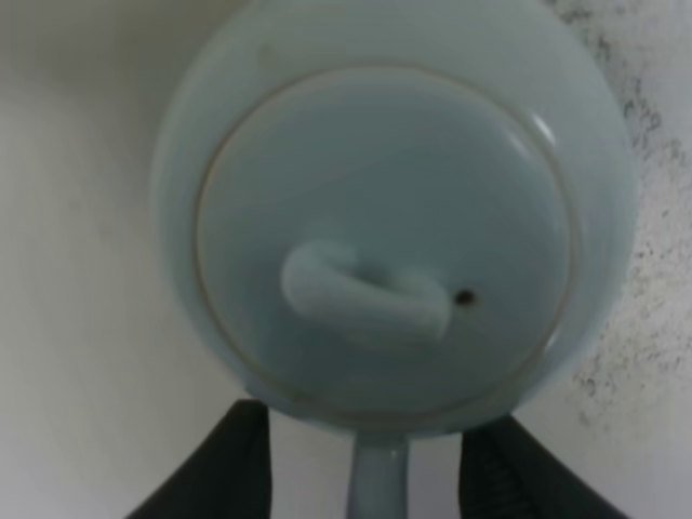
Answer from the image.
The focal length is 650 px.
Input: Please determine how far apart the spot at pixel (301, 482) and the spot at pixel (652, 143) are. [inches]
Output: They're about 5.1 inches apart.
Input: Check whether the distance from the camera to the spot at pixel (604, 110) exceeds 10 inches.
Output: no
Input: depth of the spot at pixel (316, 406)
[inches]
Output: It's roughly 3.6 inches from the lens.
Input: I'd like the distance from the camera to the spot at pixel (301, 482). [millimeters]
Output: Looks like 192 millimeters.
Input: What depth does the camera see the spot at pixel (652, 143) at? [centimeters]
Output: I'd say 14.4 centimeters.
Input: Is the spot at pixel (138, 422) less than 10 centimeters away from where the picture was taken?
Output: no
